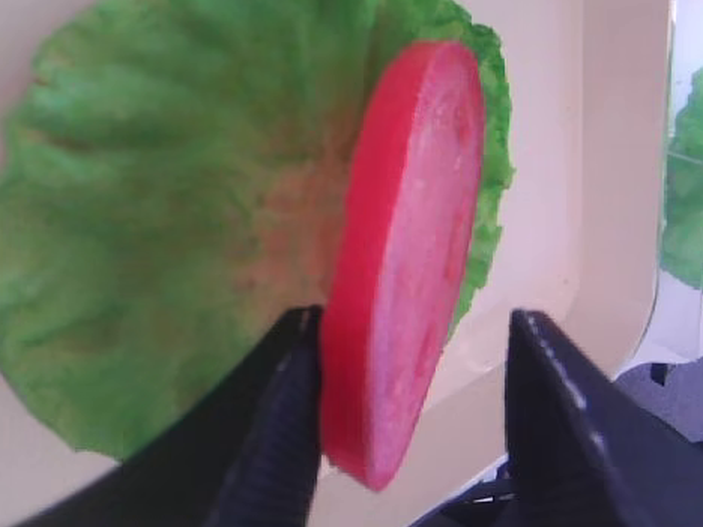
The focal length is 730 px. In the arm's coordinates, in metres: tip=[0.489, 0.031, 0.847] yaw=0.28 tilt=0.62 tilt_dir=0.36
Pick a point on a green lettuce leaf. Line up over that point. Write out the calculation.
Green lettuce leaf: pixel (156, 233)
Where the gripper would land: (290, 245)
Gap right in the image ≈ -0.026 m
Gap up in the image ≈ 0.010 m
Image right, in the arm's axes = (cos(yaw), sin(yaw)) = (cos(0.28), sin(0.28)) = (0.961, 0.276)
Image up, in the arm's axes = (-sin(yaw), cos(yaw)) = (-0.276, 0.961)
Move = gap right × image right + gap up × image up = -0.026 × (0.961, 0.276) + 0.010 × (-0.276, 0.961) = (-0.028, 0.002) m
Target = tip + move = (0.489, 0.031) + (-0.028, 0.002) = (0.461, 0.033) m
Length of the move = √((-0.028)² + 0.002²) = 0.028 m
Already lined up (within 0.02 m)? 0.028 ≥ 0.02, so no
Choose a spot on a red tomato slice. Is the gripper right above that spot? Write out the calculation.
Red tomato slice: pixel (403, 292)
Where the gripper would land: (290, 245)
Gap right in the image ≈ -0.008 m (measured parallel to the ground, though from here the point appears right of the landing spot)
Gap up in the image ≈ 0.014 m (measured parallel to the ground, though from here the point appears below the landing spot)
Image right, in the arm's axes = (cos(yaw), sin(yaw)) = (cos(0.28), sin(0.28)) = (0.961, 0.276)
Image up, in the arm's axes = (-sin(yaw), cos(yaw)) = (-0.276, 0.961)
Move = gap right × image right + gap up × image up = -0.008 × (0.961, 0.276) + 0.014 × (-0.276, 0.961) = (-0.012, 0.011) m
Target = tip + move = (0.489, 0.031) + (-0.012, 0.011) = (0.477, 0.042) m
Length of the move = √((-0.012)² + 0.011²) = 0.016 m
Lined up (within 0.02 m)? 0.016 < 0.02, so yes
